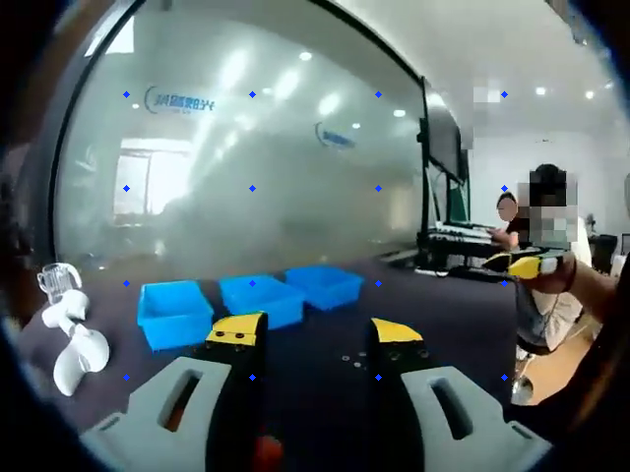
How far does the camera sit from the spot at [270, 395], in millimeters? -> Looking through the camera, the spot at [270, 395] is about 165 millimetres away.
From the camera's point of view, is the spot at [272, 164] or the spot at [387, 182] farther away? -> Of the spot at [387, 182] and the spot at [272, 164], the camera is farther from the spot at [387, 182].
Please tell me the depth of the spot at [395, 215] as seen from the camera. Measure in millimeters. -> Along the camera's viewing axis, the spot at [395, 215] is 1212 millimetres out.
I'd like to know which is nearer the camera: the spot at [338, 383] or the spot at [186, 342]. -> Of the two, the spot at [338, 383] and the spot at [186, 342], the one nearest the camera is the spot at [338, 383].
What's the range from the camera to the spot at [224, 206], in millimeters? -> Judging by eye, the spot at [224, 206] is 576 millimetres from the camera.
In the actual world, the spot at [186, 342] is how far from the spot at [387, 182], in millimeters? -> Measured point to point, the spot at [186, 342] and the spot at [387, 182] are 1152 millimetres apart.
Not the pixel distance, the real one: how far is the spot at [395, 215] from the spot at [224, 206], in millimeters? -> The estimated distance from the spot at [224, 206] to the spot at [395, 215] is 972 millimetres.
